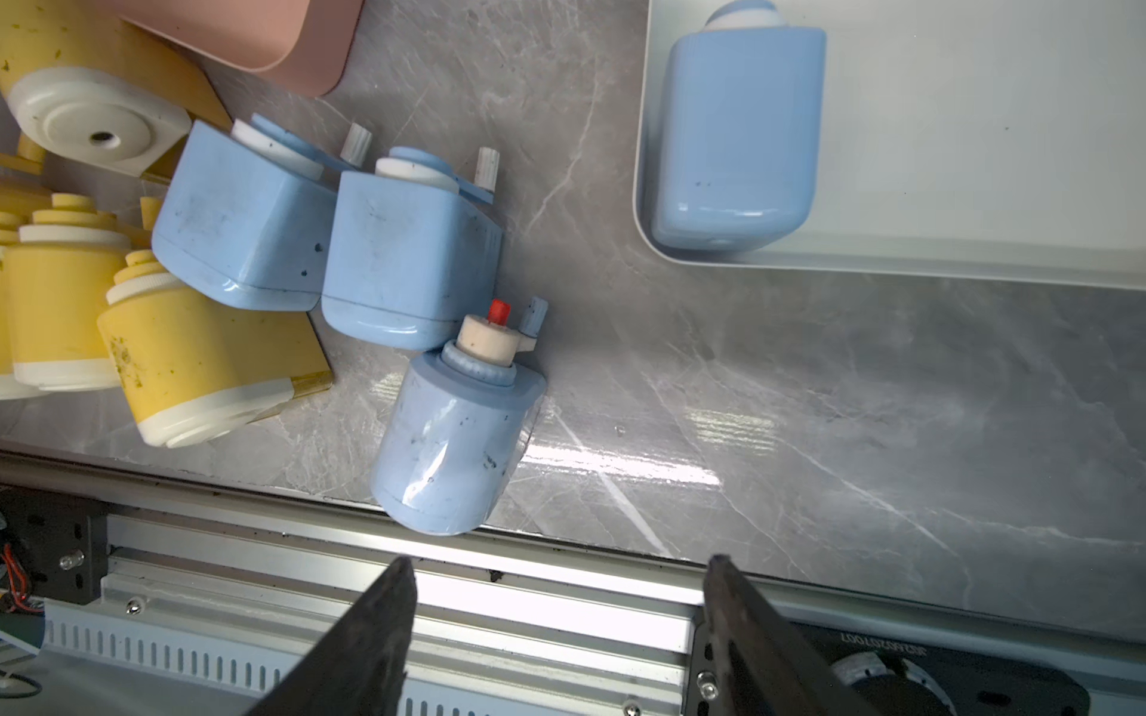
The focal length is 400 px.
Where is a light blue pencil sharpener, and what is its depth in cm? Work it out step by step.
Position in the image: (734, 180)
Endpoints: (662, 119), (819, 132)
Size in the image = √((819 - 662)² + (132 - 119)²) = 158 px
True size ≈ 5.4 cm
Distance from the camera = focal length · true size / size in the image = 400 · 5.4 / 158 = 13.7 cm
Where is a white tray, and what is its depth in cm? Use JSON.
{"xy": [985, 130], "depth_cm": 19.7}
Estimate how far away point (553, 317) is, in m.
0.236
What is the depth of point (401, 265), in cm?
16.2
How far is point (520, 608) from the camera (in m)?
0.255
